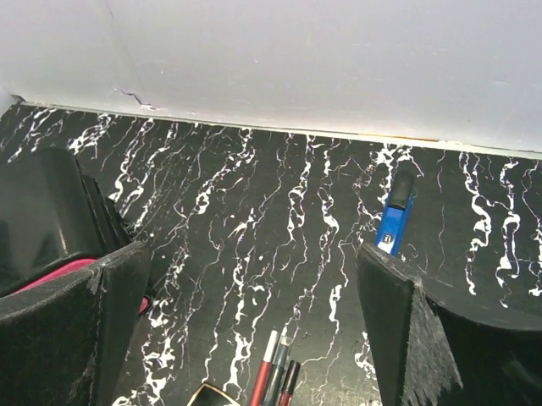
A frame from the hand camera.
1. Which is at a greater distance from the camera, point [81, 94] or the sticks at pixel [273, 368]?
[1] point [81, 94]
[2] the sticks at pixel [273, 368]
1
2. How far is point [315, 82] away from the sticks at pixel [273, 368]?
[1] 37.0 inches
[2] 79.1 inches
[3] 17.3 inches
3
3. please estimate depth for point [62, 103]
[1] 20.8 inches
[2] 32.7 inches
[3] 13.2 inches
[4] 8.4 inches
2
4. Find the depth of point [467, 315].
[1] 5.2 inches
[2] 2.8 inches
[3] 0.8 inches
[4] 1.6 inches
2
